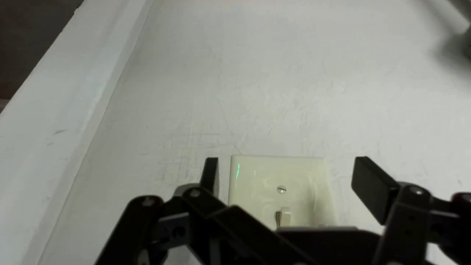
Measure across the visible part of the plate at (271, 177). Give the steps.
Real span: about 7.9 cm
Opposite edges: (228, 191), (332, 194)
Apparent span = sqrt((332 - 228)^2 + (194 - 191)^2) = 104 px
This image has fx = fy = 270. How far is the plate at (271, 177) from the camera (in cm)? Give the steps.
Depth = focal length * real span / apparent span = 270 * 7.9 / 104 = 20.5 cm
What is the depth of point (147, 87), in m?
0.275
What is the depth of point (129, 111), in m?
0.255
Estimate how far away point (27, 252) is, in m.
0.167
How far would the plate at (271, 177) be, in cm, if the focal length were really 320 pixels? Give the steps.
Depth = focal length * real span / apparent span = 320 * 7.9 / 104 = 24.3 cm
